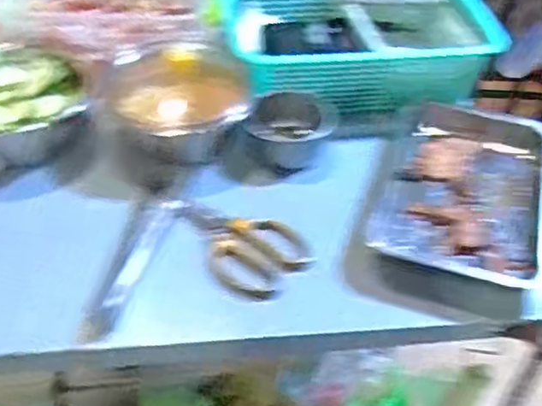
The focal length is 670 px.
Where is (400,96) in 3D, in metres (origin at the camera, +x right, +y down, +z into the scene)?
(0.180, -0.148, 0.911)

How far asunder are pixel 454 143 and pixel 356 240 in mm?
239

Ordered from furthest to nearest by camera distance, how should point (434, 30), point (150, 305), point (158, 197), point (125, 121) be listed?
point (434, 30) → point (125, 121) → point (158, 197) → point (150, 305)

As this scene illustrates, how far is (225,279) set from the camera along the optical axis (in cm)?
75.8

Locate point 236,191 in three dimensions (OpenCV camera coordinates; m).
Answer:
(-0.043, -0.015, 0.847)

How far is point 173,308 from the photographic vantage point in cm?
74.2

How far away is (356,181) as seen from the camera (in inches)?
34.75

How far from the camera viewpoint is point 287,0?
106.9 centimetres

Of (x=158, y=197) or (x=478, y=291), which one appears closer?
(x=478, y=291)

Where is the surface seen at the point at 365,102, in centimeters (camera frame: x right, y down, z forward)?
(13.0, -13.8, 91.0)

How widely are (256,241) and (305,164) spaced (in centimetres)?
17.4

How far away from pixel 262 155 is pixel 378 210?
0.601 feet

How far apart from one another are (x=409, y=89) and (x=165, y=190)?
1.183ft

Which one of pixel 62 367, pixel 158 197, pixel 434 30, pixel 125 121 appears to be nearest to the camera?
pixel 158 197

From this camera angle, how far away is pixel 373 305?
0.744m

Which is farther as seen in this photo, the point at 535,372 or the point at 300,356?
the point at 300,356

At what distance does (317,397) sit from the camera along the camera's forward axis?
131.7 cm

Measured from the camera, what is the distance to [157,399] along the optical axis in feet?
3.854

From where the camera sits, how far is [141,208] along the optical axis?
0.809 meters

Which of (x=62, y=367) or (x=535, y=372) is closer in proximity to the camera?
(x=535, y=372)

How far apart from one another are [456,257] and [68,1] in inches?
26.08

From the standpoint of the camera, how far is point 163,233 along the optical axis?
771 millimetres

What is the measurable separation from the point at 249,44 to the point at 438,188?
38.5 cm
